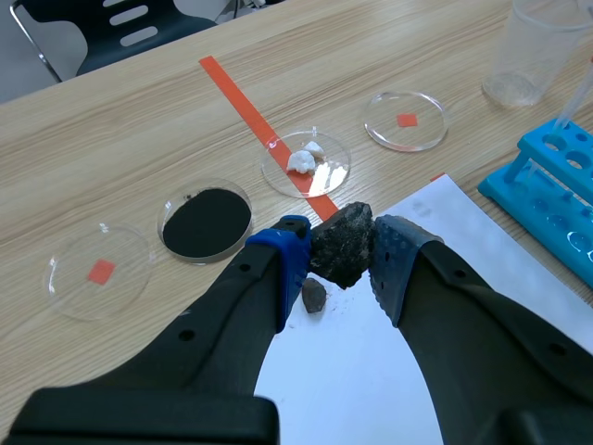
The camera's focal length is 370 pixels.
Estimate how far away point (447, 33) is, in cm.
48.2
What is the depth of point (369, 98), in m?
0.419
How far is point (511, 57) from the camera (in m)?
0.367
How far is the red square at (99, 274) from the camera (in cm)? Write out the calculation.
Real size ≈ 2.1 cm
Endpoints: (95, 283), (106, 261)
Apparent size = √((106 − 95)² + (283 − 261)²) = 25 px
Depth = focal length × real size ÷ apparent size = 370 × 2.1 ÷ 25 = 31.1 cm
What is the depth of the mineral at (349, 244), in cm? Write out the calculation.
Real size ≈ 2.4 cm
Endpoints: (311, 242), (372, 246)
Apparent size = √((372 − 311)² + (246 − 242)²) = 61 px
Depth = focal length × real size ÷ apparent size = 370 × 2.4 ÷ 61 = 14.6 cm
